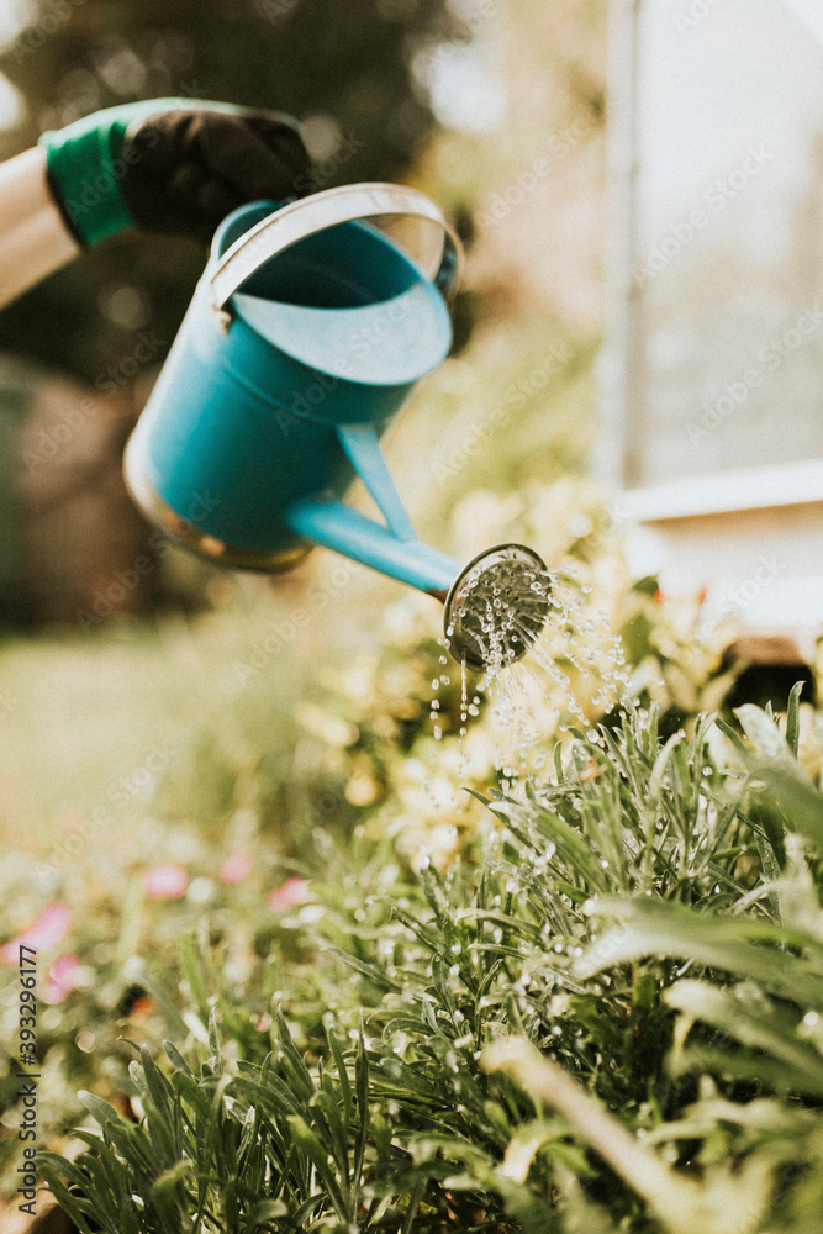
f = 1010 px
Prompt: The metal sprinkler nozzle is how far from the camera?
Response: Maybe 52.4 centimetres.

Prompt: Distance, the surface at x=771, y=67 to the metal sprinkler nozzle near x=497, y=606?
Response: They're about 74.0 centimetres apart.

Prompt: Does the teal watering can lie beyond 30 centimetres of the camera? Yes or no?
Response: Yes

